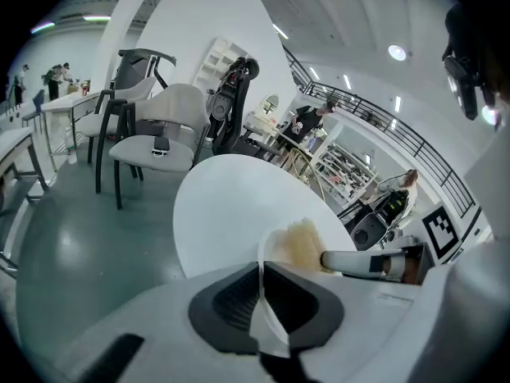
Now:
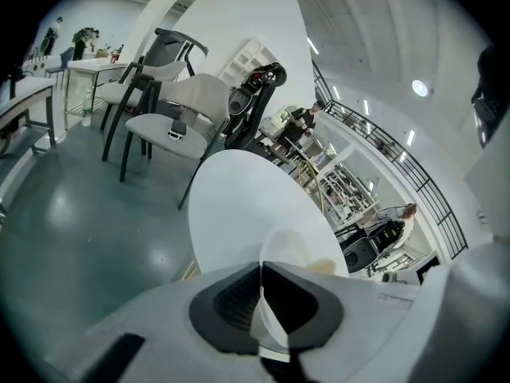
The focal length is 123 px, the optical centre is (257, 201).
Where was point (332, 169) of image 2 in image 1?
[326, 150]
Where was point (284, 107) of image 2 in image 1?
[264, 98]
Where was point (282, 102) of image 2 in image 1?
[261, 93]
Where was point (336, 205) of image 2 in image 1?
[337, 185]
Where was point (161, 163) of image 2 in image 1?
[154, 182]
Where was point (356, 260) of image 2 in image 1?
[366, 237]
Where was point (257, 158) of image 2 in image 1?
[243, 158]
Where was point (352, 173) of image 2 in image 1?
[347, 150]
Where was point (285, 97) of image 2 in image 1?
[264, 88]
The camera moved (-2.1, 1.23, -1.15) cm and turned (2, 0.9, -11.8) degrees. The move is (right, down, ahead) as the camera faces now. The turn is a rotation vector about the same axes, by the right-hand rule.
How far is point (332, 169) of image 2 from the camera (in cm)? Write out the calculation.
In image 1: (326, 150)
Lens distortion: too large to triangulate
Estimated depth ~ 446.7 cm
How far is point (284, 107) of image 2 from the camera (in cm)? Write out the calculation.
In image 1: (264, 98)
Lens distortion: too large to triangulate
Estimated depth ~ 289.4 cm
